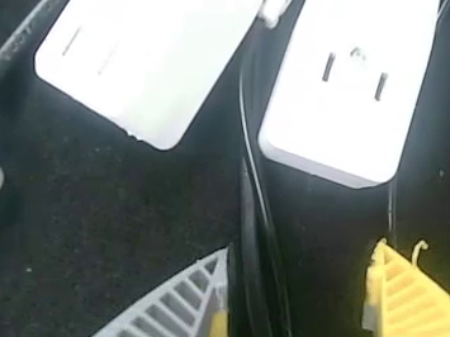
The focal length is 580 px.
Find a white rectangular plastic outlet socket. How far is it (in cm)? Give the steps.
Pixel: (346, 91)
Edges: (293, 33), (423, 75)
Apparent size = sqrt((423 - 293)**2 + (75 - 33)**2) = 137 px
Actual size ~ 3.0 cm
Depth = focal length * actual size / apparent size = 580 * 3.0 / 137 = 12.7 cm
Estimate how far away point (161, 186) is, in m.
0.139
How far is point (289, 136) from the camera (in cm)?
12.3
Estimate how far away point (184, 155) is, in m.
0.140
